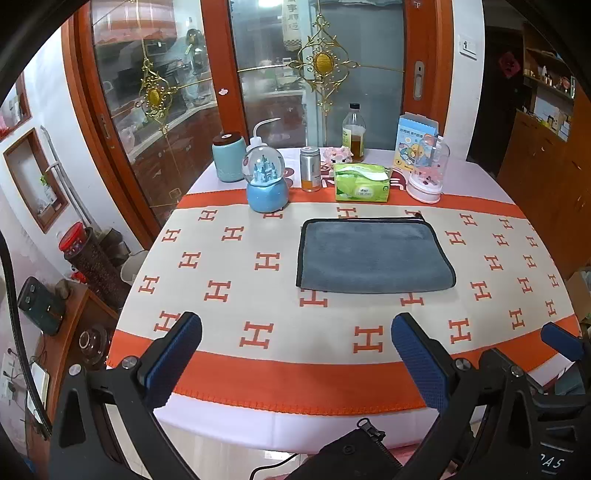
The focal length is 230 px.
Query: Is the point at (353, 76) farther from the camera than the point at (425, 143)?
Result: yes
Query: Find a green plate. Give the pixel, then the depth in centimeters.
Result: not in view
